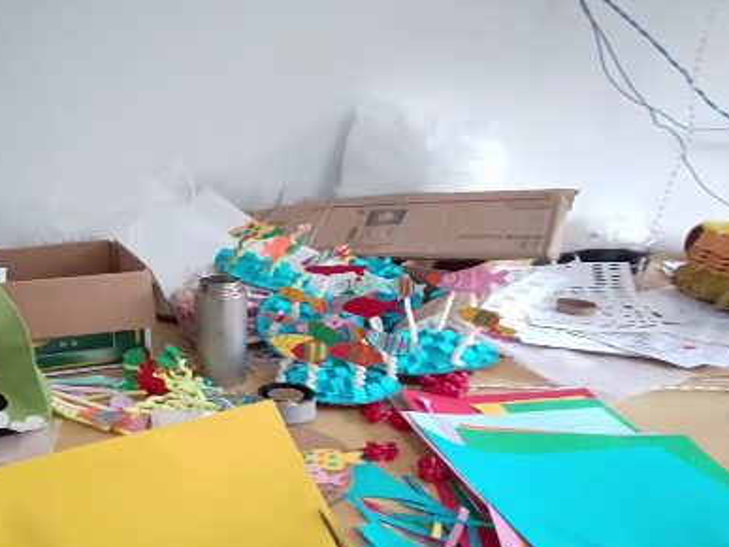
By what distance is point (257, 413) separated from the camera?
0.303 m

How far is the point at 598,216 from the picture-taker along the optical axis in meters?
1.447

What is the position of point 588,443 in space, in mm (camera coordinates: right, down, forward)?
(204, 219, 637)

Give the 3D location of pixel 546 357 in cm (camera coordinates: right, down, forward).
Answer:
(22.0, 14.9, 86.5)

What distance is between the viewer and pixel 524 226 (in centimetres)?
101.0

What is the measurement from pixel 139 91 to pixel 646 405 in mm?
1168

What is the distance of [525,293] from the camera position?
1097 mm

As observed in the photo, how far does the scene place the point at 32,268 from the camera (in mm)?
803

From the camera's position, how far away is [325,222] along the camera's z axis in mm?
1101

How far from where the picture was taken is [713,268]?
117.3cm

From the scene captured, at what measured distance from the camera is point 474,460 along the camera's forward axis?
57.6 centimetres

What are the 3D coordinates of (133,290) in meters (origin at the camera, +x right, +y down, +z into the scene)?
(-0.271, 0.021, 0.669)

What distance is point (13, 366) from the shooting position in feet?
1.558
